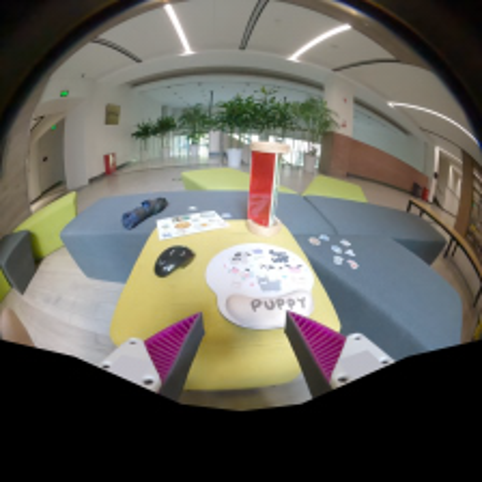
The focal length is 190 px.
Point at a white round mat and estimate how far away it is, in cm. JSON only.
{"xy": [261, 280], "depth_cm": 36.1}
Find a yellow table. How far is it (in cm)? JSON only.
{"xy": [162, 302], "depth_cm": 30.6}
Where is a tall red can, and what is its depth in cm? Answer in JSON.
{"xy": [263, 181], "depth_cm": 46.3}
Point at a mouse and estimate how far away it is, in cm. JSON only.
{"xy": [173, 263], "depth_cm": 37.2}
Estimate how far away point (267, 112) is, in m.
3.377
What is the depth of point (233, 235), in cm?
51.6
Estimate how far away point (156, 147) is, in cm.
550.5
